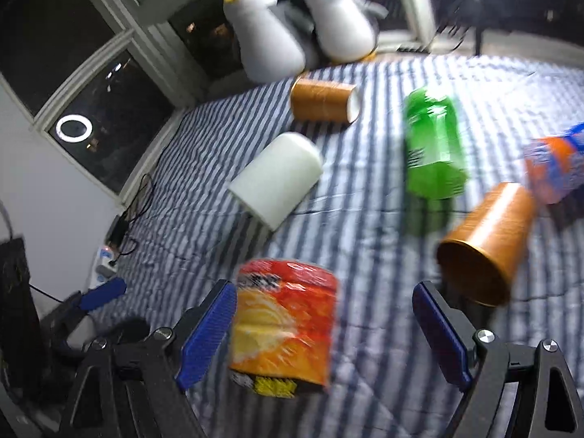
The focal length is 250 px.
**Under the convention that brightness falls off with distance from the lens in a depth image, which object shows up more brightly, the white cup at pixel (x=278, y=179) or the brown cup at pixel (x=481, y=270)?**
the brown cup

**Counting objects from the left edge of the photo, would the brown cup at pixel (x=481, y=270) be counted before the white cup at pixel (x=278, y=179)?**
no

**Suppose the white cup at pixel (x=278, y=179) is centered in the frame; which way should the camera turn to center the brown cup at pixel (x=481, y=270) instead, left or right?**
right

